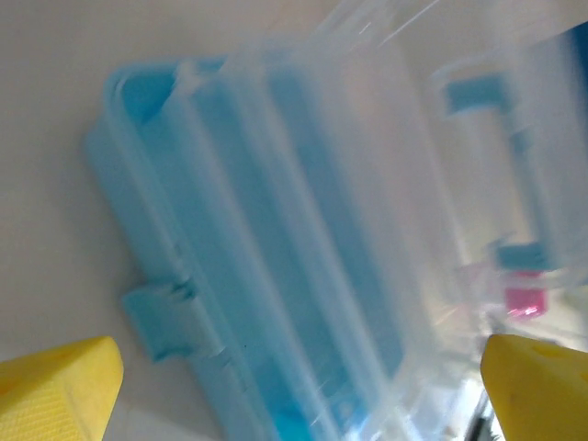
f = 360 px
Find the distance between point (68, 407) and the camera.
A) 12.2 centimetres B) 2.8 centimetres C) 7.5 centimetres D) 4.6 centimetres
C) 7.5 centimetres
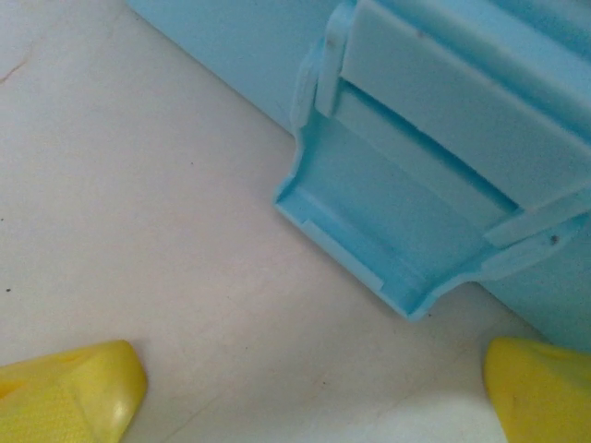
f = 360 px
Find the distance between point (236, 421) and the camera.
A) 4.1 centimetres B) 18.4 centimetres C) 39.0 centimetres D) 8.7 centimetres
D) 8.7 centimetres
